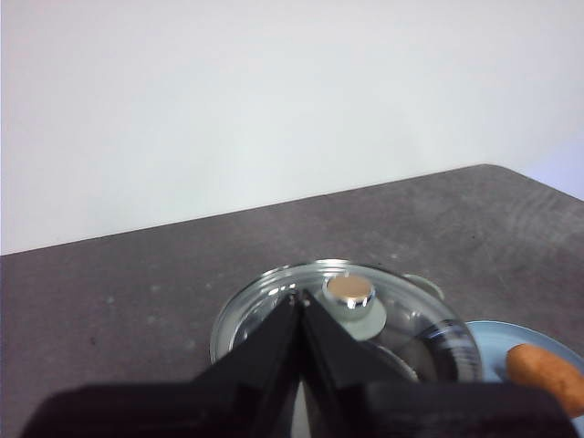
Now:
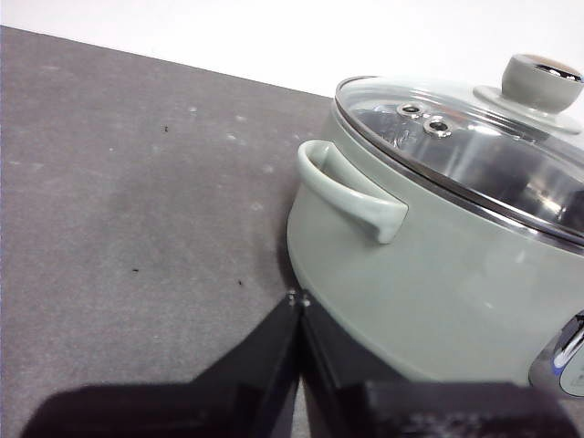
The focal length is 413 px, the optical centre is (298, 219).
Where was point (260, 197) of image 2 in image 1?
hidden
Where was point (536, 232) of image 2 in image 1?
out of view
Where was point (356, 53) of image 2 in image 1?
[239, 171]
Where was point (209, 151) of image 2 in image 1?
[134, 349]
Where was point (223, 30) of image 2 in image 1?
[114, 199]
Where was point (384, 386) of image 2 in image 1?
on the gripper
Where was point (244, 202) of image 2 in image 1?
hidden
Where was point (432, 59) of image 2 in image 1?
[305, 152]
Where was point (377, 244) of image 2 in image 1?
out of view
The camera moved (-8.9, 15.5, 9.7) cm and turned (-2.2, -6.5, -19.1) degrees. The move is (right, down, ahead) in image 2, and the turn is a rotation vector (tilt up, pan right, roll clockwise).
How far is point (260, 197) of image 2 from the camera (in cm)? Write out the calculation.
In image 1: hidden, so can't triangulate
Depth by eye: about 41.1 cm
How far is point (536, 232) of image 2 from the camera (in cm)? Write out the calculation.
In image 1: out of view, so can't triangulate
Depth by eye: about 18.7 cm
